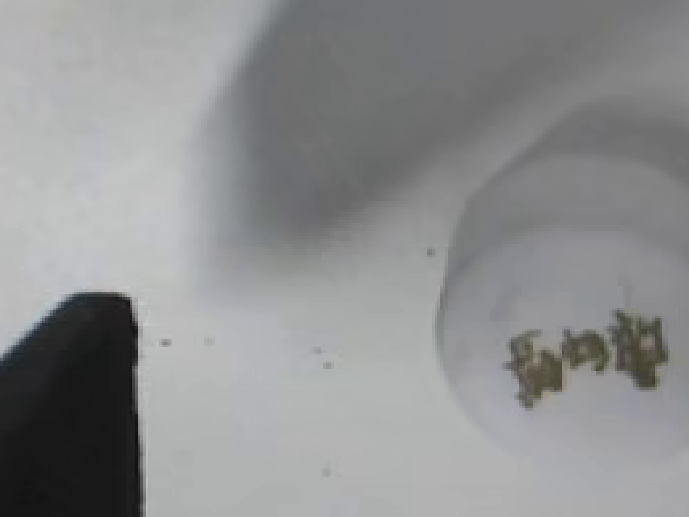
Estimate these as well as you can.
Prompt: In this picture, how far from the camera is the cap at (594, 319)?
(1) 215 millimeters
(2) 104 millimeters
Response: 2

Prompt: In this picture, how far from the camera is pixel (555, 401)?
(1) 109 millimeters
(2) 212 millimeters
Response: 1

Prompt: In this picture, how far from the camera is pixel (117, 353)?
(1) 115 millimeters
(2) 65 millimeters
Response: 1

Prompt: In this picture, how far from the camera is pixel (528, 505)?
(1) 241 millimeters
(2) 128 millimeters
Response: 2

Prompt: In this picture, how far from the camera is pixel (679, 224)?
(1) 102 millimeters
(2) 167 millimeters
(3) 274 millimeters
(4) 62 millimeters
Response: 1

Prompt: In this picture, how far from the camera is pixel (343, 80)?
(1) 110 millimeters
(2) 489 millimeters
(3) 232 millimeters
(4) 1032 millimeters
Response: 1

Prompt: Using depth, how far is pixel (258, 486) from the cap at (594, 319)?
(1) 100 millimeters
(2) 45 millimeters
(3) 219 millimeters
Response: 2

